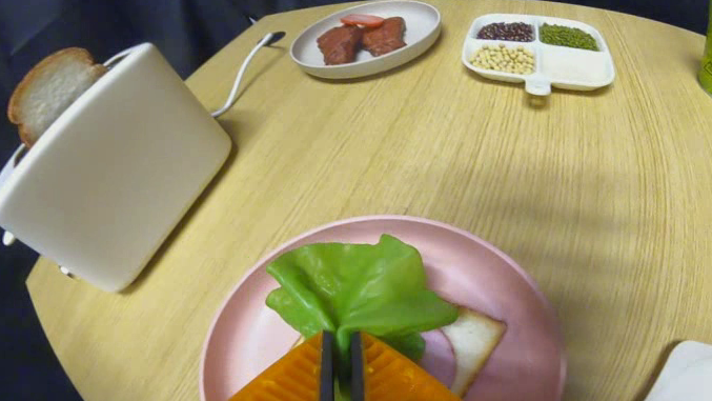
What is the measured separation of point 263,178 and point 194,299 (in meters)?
0.14

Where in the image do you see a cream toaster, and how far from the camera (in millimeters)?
[112, 165], 223 millimeters

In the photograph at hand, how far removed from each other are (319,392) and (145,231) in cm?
25.1

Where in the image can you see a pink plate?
[523,331]

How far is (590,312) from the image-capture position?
0.15 m

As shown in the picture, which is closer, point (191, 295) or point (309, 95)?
point (191, 295)

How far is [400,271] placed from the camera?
0.16 metres

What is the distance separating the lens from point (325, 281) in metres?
0.16

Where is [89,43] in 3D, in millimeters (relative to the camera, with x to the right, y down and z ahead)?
(-683, -465, 601)

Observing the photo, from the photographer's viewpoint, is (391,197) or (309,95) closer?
(391,197)

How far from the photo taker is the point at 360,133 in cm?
31.0

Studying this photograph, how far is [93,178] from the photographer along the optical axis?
212mm

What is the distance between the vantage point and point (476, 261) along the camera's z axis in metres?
0.18

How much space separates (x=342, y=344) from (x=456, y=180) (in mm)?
161

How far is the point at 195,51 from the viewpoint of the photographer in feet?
2.83

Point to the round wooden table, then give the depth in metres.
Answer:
(606, 172), 0.205 metres

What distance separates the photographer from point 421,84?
0.33m

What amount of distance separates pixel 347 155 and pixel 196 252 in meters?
0.17

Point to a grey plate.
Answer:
(412,39)

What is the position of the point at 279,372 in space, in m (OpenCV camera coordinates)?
(-0.026, 0.069, 0.105)

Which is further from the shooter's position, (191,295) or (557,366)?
(191,295)

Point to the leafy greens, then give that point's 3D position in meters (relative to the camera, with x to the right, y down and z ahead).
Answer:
(356, 289), at (0.000, 0.048, 0.157)
